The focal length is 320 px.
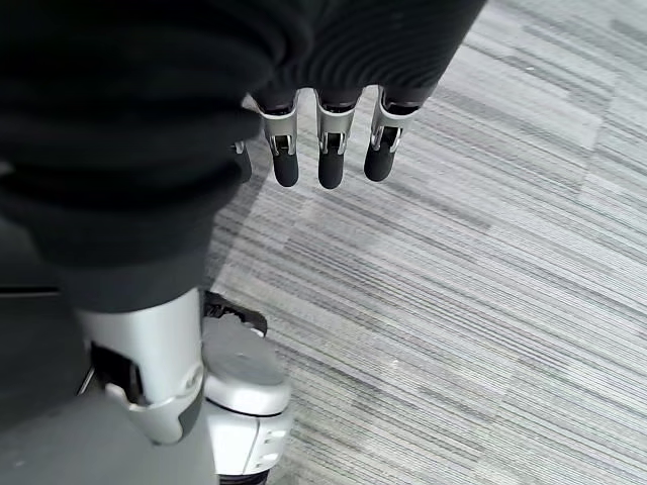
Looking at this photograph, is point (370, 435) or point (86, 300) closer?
point (86, 300)

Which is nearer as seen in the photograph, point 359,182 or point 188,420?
point 188,420

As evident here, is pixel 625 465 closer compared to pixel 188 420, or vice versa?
pixel 188 420

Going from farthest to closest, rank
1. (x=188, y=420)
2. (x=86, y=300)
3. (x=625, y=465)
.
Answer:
(x=625, y=465), (x=188, y=420), (x=86, y=300)

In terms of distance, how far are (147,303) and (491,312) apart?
0.612m

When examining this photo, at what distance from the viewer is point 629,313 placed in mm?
561

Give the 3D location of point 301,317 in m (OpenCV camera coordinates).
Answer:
(-0.011, 0.105, 0.557)

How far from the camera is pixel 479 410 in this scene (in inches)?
21.23

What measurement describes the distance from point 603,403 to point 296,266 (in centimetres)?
57.7

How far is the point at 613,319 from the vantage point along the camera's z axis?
560mm

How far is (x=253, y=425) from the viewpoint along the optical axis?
0.258 m

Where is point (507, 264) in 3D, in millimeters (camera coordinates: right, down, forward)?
(356, 11, 570)

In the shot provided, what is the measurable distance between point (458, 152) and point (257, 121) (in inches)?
24.51

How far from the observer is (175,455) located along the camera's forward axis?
0.603ft

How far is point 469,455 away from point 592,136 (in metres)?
0.626

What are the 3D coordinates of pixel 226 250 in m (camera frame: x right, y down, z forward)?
(-0.146, -0.014, 0.574)

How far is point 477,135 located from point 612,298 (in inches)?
14.81

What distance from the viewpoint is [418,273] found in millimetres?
568

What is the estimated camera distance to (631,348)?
0.554m

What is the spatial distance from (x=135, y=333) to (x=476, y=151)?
670 mm

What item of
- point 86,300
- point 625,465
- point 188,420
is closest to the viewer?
point 86,300

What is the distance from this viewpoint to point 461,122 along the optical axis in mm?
607

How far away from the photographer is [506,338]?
1.818 ft
